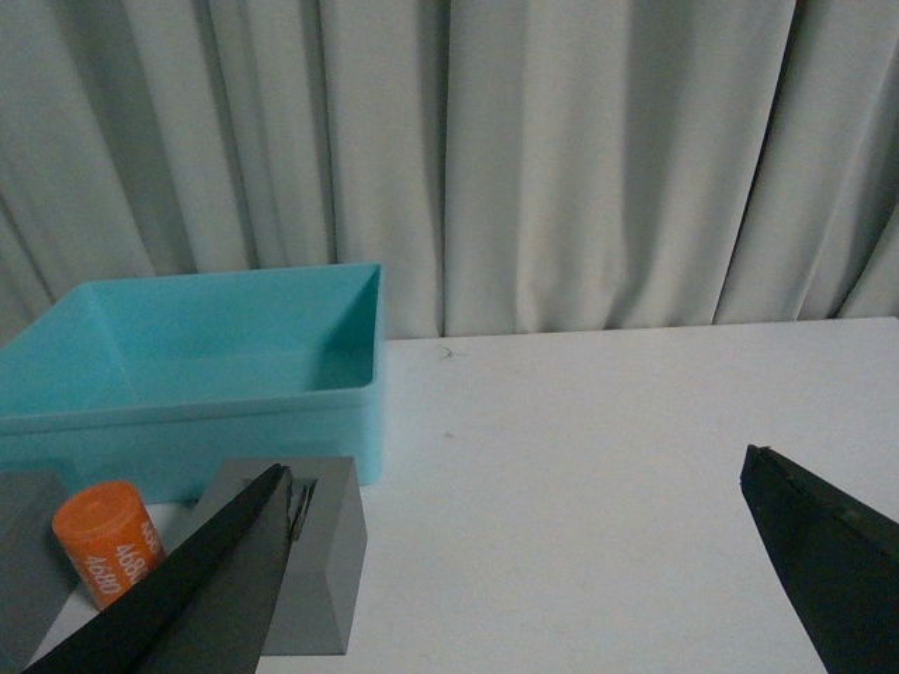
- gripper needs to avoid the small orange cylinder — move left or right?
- Right.
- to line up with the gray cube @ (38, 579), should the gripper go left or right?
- Left.
